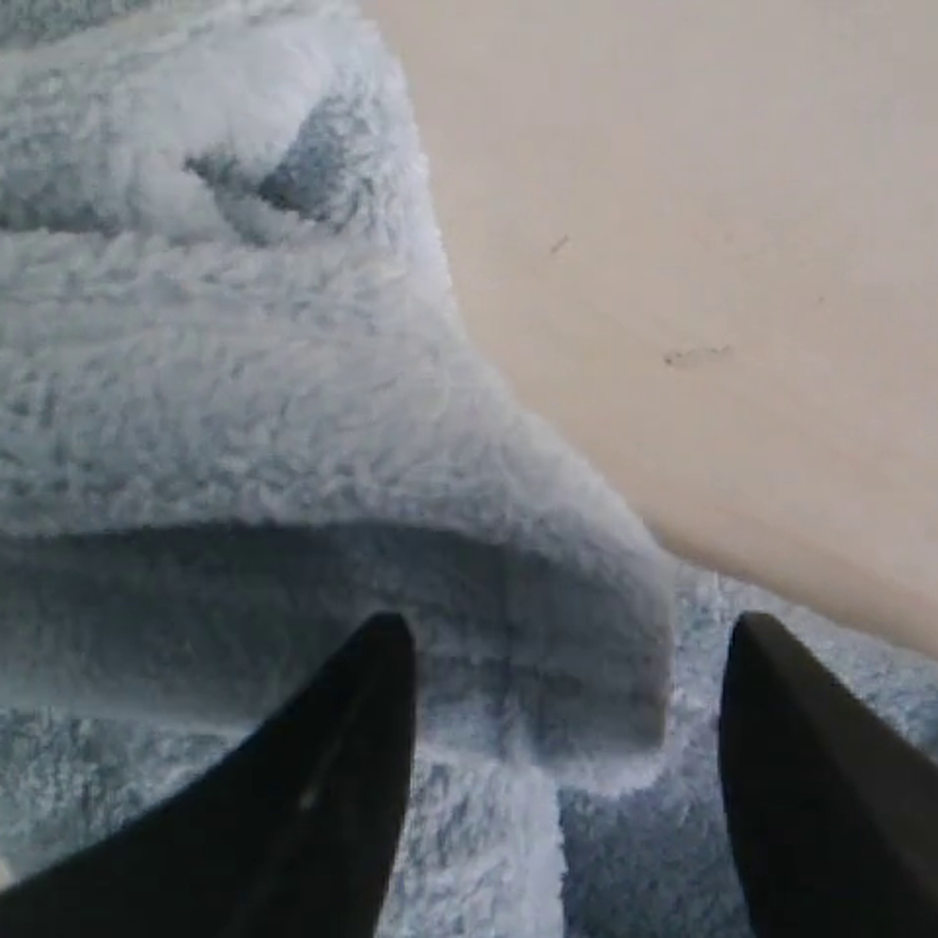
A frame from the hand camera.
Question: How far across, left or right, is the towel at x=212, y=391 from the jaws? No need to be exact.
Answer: left by 4 cm

